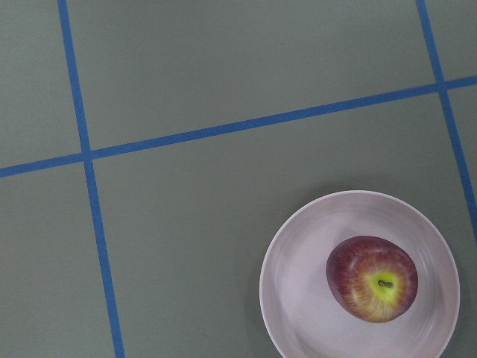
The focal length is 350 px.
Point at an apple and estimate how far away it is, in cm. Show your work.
Pixel: (371, 274)
Edges: (353, 314), (389, 241)
Span in pixels = √((389 - 353)² + (314 - 241)²) = 81 px
True span ≈ 7.2 cm
Distance = focal length · true span / span in pixels = 350 · 7.2 / 81 = 31.1 cm
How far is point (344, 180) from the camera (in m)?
0.381
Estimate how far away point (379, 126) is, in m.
0.385
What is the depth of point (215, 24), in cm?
39.5
